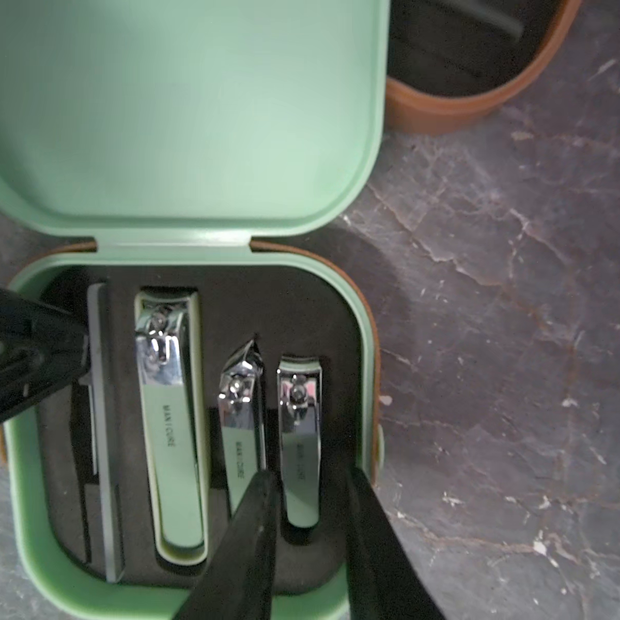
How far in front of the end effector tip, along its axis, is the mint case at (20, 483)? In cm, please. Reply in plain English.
Only counting the approach direction, the mint case at (20, 483) is forward of the fingertip plane by 1.1 centimetres.
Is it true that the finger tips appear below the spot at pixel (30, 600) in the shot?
No.
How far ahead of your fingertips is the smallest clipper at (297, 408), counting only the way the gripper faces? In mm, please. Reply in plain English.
Projected onto the approach axis, the distance from the fingertips to the smallest clipper at (297, 408) comes to 16 millimetres.
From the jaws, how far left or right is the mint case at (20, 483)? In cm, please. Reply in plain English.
Taken left-right from the claw, the mint case at (20, 483) is located 9.3 centimetres left.
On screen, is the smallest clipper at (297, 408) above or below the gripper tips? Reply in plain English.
In the image, the smallest clipper at (297, 408) is above the gripper tips.
